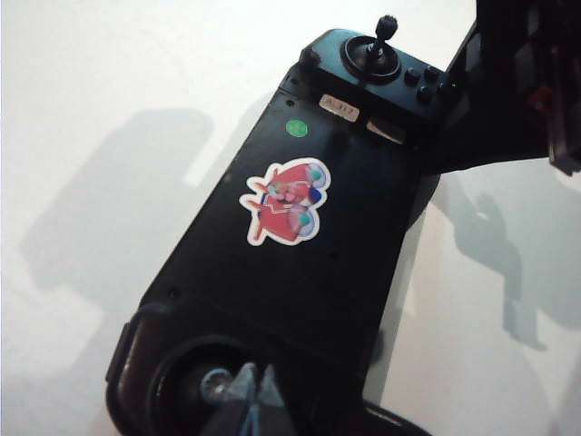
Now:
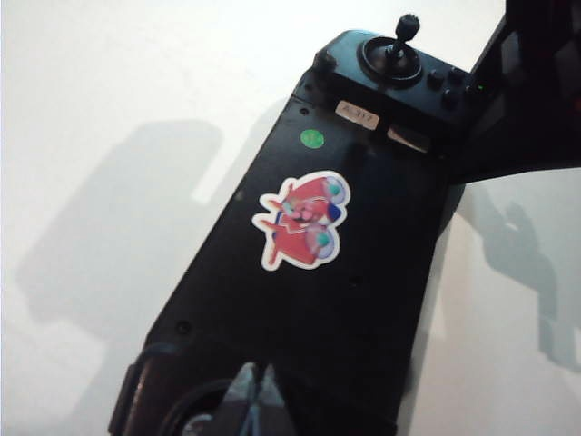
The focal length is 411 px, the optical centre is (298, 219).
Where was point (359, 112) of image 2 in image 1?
[341, 105]
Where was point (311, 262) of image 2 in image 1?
[293, 239]
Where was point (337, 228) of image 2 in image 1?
[317, 209]
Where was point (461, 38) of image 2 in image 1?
[441, 40]
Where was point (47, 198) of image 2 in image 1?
[49, 176]
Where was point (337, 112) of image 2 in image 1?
[320, 104]
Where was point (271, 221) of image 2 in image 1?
[257, 201]
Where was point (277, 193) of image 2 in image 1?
[263, 176]
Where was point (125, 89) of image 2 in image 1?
[123, 78]
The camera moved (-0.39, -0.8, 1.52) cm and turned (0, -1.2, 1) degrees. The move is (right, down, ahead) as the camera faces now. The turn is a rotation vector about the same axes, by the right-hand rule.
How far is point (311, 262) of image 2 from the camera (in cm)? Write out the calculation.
Match in image 1: (293, 239)
Lens distortion: small
Without the rotation = (293, 239) rotated by (0, 1.2, -1) degrees = (302, 239)
Disparity in y = 239 − 262 = -23 px
Pixels from centre = 239 − 219 = 20 px
Depth = (focal length × move down − pixels from centre × move ahead) / disparity = (411 × (-0.8) − 20 × 1.52) / (-23) = (-328.8 − 30.4) / (-23) = -359.2 / (-23) = 15.6 cm
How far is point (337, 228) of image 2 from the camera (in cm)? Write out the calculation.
Match in image 1: (317, 209)
Lens distortion: small
Without the rotation = (317, 209) rotated by (0, 1.2, -1) degrees = (325, 209)
Disparity in y = 209 − 228 = -19 px
Pixels from centre = 209 − 219 = -10 px
Depth = (focal length × move down − pixels from centre × move ahead) / disparity = (411 × (-0.8) − (-10) × 1.52) / (-19) = (-328.8 − (-15.2)) / (-19) = -313.6 / (-19) = 16.5 cm
